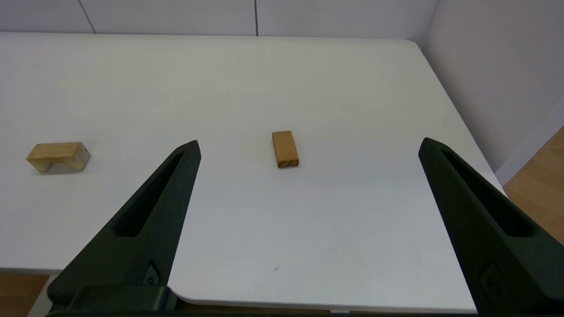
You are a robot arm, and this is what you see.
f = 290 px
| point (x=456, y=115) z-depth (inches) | 19.1 |
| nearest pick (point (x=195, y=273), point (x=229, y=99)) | point (x=195, y=273) |
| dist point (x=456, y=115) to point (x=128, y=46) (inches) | 27.5 |
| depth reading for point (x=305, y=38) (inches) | 27.0 |
